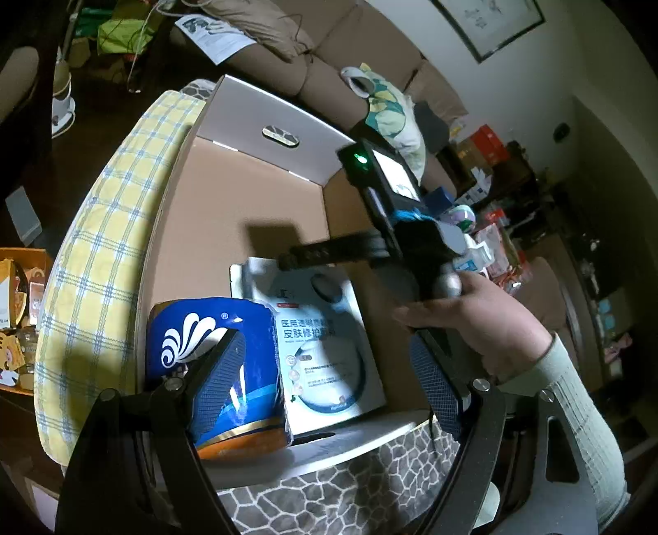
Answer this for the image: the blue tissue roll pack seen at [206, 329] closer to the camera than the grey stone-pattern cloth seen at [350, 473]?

Yes

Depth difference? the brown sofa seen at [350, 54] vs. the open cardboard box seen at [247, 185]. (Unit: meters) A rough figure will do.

The brown sofa seen at [350, 54] is farther from the camera than the open cardboard box seen at [247, 185] by 0.75 m.

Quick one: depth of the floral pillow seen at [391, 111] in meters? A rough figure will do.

Measured from the camera, the floral pillow seen at [391, 111] is 0.93 m away.

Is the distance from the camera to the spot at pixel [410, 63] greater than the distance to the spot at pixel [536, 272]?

No

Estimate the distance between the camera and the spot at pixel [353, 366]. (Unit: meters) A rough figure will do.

Looking through the camera, the spot at pixel [353, 366] is about 0.26 m away.

